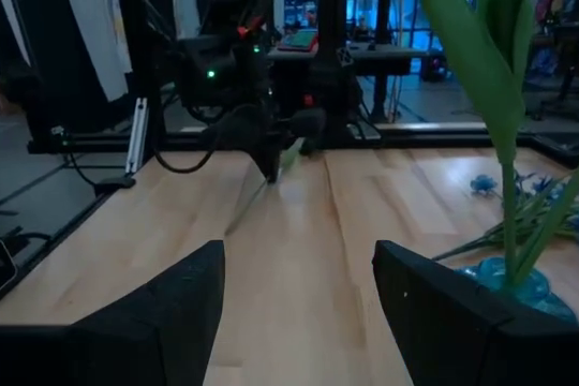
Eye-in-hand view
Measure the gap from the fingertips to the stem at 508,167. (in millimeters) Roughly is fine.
104 millimetres
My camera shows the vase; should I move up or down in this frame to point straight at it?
down
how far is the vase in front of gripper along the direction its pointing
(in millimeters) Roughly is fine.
56 millimetres
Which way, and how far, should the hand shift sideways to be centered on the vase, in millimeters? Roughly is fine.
right 129 millimetres
